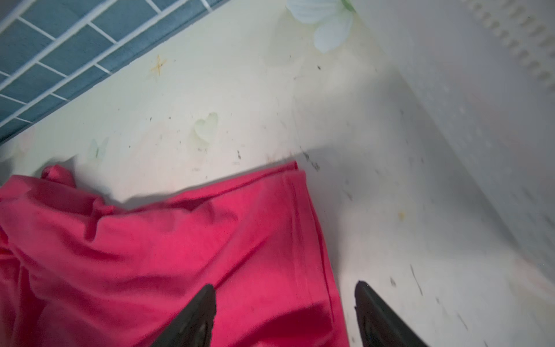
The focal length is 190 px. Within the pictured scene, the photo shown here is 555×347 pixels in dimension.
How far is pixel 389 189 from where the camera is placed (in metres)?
0.153

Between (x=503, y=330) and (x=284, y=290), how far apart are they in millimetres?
139

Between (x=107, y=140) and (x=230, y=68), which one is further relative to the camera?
(x=107, y=140)

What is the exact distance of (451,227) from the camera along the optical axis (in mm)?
136

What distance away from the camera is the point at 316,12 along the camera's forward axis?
0.203 m

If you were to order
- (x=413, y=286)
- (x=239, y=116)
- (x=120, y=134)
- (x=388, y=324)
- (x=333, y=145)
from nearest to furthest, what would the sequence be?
(x=388, y=324), (x=413, y=286), (x=333, y=145), (x=239, y=116), (x=120, y=134)

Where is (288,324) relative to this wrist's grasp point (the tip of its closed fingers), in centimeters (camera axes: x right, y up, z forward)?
(0.6, -5.4, 5.7)

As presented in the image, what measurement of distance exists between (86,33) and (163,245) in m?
0.323

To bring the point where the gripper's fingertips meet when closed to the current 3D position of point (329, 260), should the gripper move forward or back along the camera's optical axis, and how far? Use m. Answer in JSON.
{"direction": "forward", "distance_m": 0.056}

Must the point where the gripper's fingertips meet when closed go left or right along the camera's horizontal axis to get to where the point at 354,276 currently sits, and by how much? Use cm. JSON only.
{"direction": "right", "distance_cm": 5.7}

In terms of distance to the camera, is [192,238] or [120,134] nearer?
[192,238]

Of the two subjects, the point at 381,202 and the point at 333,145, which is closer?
the point at 381,202

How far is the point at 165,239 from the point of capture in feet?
0.622

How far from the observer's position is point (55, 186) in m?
0.265

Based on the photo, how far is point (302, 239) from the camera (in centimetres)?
15.5

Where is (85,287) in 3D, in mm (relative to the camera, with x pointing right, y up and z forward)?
(-213, -108, 211)

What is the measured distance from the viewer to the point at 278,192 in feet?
0.549

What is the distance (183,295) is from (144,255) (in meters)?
0.060

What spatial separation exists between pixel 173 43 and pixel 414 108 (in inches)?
12.17

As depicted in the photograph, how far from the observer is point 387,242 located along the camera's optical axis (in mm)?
147

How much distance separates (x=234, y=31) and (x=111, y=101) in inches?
8.61

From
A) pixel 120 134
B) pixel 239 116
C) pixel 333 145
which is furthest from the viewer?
pixel 120 134

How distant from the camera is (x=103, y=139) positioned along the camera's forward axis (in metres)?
0.288

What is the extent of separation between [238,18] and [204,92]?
9.6 cm

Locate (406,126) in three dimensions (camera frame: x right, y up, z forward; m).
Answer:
(0.100, 0.041, 0.156)

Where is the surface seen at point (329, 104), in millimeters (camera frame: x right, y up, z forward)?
(44, 66, 181)

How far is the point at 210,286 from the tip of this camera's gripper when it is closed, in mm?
33
